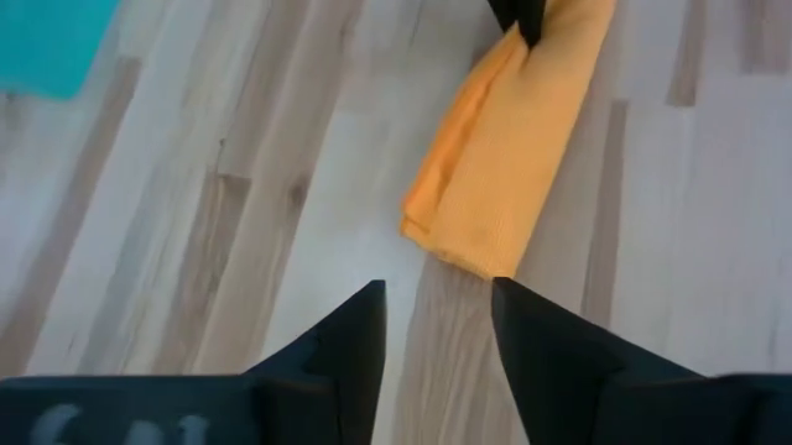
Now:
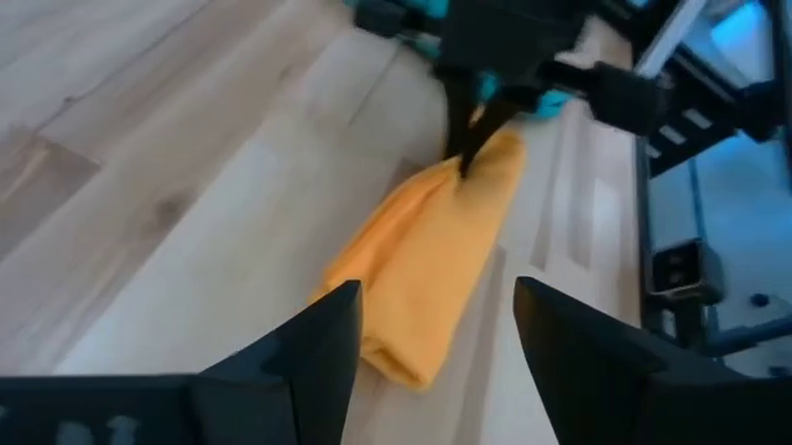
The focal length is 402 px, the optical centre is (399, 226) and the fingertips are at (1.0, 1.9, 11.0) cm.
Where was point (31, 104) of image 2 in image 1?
[206, 154]
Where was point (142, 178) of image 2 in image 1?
[276, 175]
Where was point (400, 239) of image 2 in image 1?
[464, 143]
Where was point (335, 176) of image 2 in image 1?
[408, 106]
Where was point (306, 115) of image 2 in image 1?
[371, 62]
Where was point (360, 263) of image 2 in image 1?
[429, 186]
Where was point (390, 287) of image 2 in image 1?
[455, 201]
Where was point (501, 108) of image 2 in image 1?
out of view
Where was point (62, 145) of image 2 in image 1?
[229, 174]
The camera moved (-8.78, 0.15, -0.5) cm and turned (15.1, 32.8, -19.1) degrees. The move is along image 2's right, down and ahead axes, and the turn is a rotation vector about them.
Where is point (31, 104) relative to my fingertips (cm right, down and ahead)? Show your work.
Same point in image 1: (206, 154)
Lens distortion: small
With the camera's turn undone = (206, 154) rotated by (-15.1, -32.8, 19.1) degrees = (-171, 103)
Shift in x = -171 - 31 = -202 px
Pixels from centre = -171 - 399 = -570 px
Depth = (focal length * move right - pixels from centre * move ahead) / shift = (402 * (-8.78) - (-570) * (-0.5)) / (-202) = (-3529.56 - 285) / (-202) = -3814.56 / (-202) = 18.9 cm
Right of the camera ≈ -17.5 cm
Down from the camera ≈ -5.8 cm
Offset = (right, down, depth) - fingertips = (-17.5, -5.8, 18.9) - (1.0, 1.9, 11.0) = (-18.5, -7.7, 7.9) cm
If I closed now, would that point be between the fingertips? no
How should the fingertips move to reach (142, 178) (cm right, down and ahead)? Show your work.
Same point in image 1: (276, 175)
Lens distortion: small
With the camera's turn undone = (276, 175) rotated by (-15.1, -32.8, 19.1) degrees = (-46, 180)
Shift in x = -46 - 142 = -188 px
Pixels from centre = -46 - 399 = -445 px
Depth = (focal length * move right - pixels from centre * move ahead) / shift = (402 * (-8.78) - (-445) * (-0.5)) / (-188) = (-3529.56 - 222.5) / (-188) = -3752.06 / (-188) = 20.0 cm
Right of the camera = (x - centre x) * depth / focal length = (142 - 399) * 20.0 / 402 = -12.8 cm
Down from the camera = (y - centre y) * depth / focal length = (178 - 226) * 20.0 / 402 = -2.4 cm
Offset = (right, down, depth) - fingertips = (-12.8, -2.4, 20.0) - (1.0, 1.9, 11.0) = (-13.8, -4.3, 9.0) cm
If I closed now, would that point be between the fingertips? no
